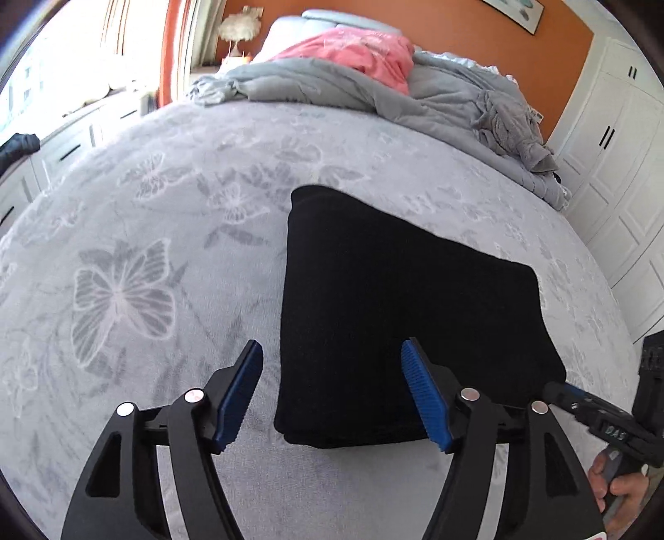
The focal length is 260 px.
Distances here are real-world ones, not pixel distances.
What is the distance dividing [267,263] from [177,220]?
0.387 ft

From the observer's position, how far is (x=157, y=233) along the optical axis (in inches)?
8.62

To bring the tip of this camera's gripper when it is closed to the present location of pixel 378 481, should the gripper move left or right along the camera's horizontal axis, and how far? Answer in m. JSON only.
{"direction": "right", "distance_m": 0.032}

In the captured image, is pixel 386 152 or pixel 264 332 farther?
pixel 386 152

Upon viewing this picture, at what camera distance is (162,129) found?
37.4 centimetres

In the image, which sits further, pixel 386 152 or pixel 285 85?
pixel 285 85

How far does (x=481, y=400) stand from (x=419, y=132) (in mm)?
923

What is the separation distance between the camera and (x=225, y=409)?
0.07 meters

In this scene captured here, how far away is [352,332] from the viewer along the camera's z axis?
154 millimetres

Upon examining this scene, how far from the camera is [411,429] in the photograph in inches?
5.45

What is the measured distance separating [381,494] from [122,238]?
331 millimetres

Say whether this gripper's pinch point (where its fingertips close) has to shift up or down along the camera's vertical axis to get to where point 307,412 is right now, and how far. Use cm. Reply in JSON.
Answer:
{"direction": "down", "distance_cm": 3.7}

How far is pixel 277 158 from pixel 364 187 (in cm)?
14.4

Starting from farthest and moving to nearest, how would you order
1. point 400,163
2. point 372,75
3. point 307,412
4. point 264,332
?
1. point 372,75
2. point 400,163
3. point 264,332
4. point 307,412

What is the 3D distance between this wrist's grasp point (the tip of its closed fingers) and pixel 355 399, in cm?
3.4

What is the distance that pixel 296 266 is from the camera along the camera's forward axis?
0.19 meters

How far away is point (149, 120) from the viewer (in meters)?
0.40

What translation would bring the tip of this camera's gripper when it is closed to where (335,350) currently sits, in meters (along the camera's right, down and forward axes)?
(0.002, 0.007, 0.015)

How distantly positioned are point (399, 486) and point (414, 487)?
1.3cm

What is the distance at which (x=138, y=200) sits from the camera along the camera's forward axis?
0.787 ft

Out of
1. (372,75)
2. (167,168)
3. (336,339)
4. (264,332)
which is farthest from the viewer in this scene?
(372,75)

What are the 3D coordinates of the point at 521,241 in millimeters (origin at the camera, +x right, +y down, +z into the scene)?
(408, -81, 446)

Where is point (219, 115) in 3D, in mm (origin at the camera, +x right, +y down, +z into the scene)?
(-261, -372, 458)

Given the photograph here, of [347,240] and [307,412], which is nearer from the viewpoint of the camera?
[307,412]

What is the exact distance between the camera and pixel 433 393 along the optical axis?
77mm

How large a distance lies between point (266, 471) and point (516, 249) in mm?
529

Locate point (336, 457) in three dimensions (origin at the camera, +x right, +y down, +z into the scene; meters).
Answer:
(0.002, 0.121, 0.144)
